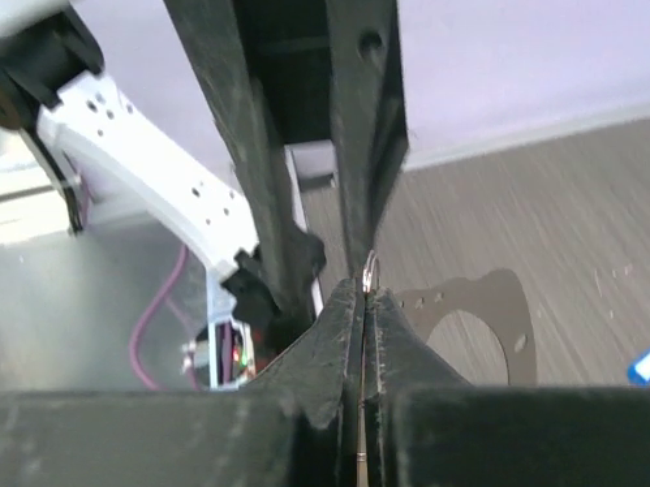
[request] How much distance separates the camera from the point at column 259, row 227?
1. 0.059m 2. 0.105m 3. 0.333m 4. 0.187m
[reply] 4. 0.187m
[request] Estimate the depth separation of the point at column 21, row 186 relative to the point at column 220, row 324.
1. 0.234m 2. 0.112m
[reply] 1. 0.234m
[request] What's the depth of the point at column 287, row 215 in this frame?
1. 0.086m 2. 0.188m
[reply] 2. 0.188m
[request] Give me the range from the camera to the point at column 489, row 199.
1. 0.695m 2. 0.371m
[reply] 1. 0.695m
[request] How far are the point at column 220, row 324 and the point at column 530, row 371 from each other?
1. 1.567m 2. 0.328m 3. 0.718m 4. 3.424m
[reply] 2. 0.328m
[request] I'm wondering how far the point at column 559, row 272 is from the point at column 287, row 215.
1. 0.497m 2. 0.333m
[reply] 1. 0.497m
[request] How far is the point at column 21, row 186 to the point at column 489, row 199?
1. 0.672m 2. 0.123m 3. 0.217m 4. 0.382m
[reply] 1. 0.672m
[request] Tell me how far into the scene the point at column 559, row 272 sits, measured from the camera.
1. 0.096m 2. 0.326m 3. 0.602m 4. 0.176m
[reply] 3. 0.602m
